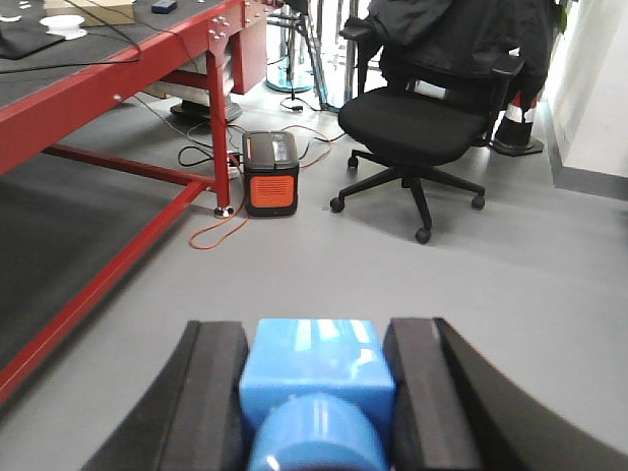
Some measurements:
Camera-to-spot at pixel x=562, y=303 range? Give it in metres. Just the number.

1.70

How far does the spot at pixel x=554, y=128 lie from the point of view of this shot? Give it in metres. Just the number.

2.49

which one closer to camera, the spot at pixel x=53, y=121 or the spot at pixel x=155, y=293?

spot at pixel x=53, y=121

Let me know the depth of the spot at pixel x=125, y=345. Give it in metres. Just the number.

1.49

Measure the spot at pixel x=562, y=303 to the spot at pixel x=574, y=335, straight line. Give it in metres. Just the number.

0.13

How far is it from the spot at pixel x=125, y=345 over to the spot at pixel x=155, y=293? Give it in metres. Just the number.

0.22

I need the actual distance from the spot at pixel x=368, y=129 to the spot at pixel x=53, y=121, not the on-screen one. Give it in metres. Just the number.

1.05

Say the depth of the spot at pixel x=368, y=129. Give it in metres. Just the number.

1.77

